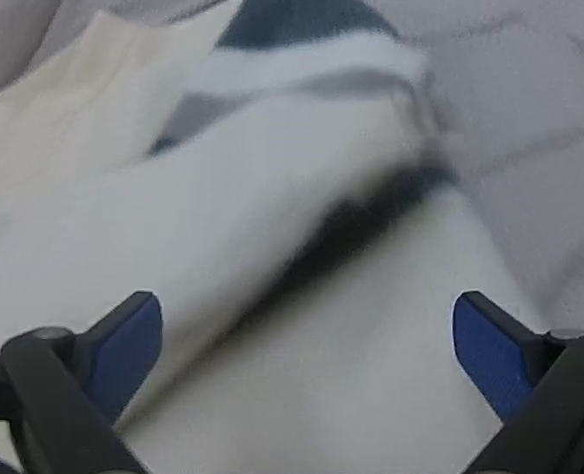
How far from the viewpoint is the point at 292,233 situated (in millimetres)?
265

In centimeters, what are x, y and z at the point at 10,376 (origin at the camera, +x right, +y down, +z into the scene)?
(-3.9, 2.0, 8.2)

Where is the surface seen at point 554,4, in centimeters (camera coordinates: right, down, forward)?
(16.8, -14.5, 36.7)

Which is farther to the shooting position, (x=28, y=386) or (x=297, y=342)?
(x=297, y=342)

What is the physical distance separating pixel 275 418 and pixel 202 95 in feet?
0.69

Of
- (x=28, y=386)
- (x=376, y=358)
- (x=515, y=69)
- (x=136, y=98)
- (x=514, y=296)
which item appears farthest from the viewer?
(x=136, y=98)

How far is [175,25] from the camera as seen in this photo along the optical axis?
50.7cm

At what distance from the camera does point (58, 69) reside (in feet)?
1.69

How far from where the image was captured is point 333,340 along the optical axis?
0.840ft

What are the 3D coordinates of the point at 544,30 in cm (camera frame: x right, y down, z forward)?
(15.3, -12.2, 35.2)

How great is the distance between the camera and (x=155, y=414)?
0.26 m

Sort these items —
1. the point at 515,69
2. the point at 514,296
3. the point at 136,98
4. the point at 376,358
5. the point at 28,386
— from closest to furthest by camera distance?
the point at 28,386 < the point at 514,296 < the point at 376,358 < the point at 515,69 < the point at 136,98

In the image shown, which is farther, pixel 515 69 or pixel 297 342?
pixel 515 69

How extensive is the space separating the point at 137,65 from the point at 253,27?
132 millimetres

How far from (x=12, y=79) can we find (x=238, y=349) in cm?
50.0

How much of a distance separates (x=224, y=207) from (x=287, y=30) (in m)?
0.15

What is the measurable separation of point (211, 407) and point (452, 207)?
0.421ft

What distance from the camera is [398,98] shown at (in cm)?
27.8

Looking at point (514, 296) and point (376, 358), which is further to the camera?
point (376, 358)

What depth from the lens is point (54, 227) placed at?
0.32 m

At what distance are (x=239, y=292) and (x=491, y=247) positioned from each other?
0.10m

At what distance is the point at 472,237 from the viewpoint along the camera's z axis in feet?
0.79

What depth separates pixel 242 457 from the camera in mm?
243
